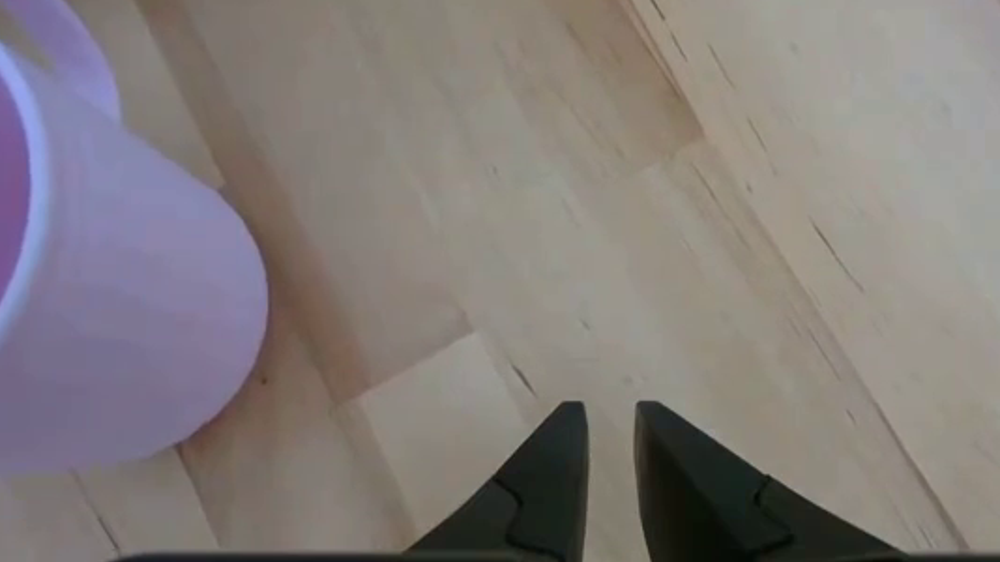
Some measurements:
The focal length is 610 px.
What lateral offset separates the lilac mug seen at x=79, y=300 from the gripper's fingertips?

left: 0.092 m

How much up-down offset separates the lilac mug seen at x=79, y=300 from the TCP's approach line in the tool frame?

up: 0.023 m

